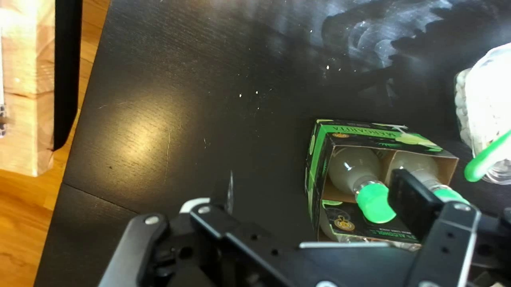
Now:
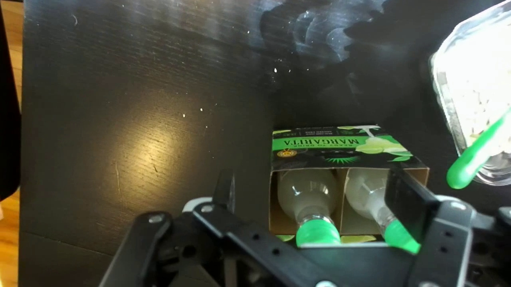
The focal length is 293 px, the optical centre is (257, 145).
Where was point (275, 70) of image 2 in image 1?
[327, 67]
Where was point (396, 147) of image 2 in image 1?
[427, 142]
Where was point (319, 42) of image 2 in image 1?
[368, 49]
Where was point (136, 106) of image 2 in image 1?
[199, 81]
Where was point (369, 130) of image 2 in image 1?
[400, 128]
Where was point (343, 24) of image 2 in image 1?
[391, 37]
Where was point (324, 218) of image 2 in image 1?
[378, 183]
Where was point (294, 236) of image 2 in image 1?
[342, 202]
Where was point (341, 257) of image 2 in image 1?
on the gripper
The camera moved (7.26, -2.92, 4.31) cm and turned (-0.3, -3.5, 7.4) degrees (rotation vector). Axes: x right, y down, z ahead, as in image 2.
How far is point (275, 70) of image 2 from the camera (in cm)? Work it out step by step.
In image 1: (327, 67)
Lens distortion: small
Corrected for the turn = (327, 67) rotated by (0.3, 3.5, -7.4) degrees = (335, 54)
Parallax in x = 335 - 275 = 60 px
Pixels from centre = 335 - 257 = 78 px
Depth = (focal length * move right - pixels from centre * move ahead) / parallax = (293 * 7.26 - 78 * 4.31) / 60 = (2127.18 - 336.18) / 60 = 1791 / 60 = 29.9 cm
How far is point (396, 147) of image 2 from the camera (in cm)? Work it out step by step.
In image 1: (427, 142)
Lens distortion: small
Corrected for the turn = (427, 142) rotated by (0.3, 3.5, -7.4) degrees = (450, 116)
Parallax in x = 450 - 396 = 54 px
Pixels from centre = 450 - 257 = 193 px
Depth = (focal length * move right - pixels from centre * move ahead) / parallax = (293 * 7.26 - 193 * 4.31) / 54 = (2127.18 - 831.83) / 54 = 1295.35 / 54 = 24.0 cm
